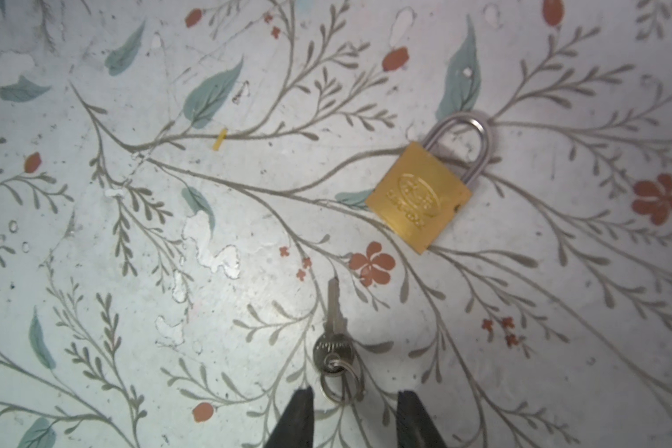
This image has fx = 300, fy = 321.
* **the brass padlock at 419,195 vertical misalignment, end effector frame:** 6cm up.
* **the brass padlock at 419,195 offset from gripper (L/R):** 2cm right.
* **end effector tip to the key at 333,317 distance:** 3cm.
